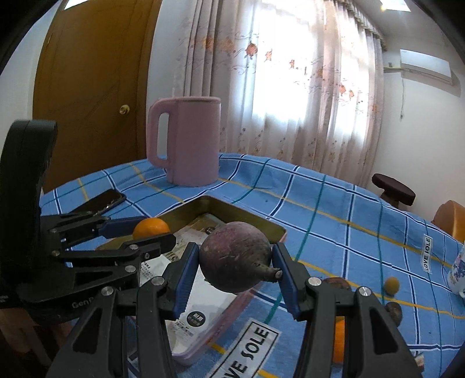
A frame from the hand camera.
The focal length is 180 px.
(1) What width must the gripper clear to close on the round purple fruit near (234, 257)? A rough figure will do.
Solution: 49 mm or so.
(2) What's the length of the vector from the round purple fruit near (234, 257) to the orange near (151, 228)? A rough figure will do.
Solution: Around 92 mm, point to point.
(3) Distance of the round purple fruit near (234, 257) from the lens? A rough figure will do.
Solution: About 99 mm.
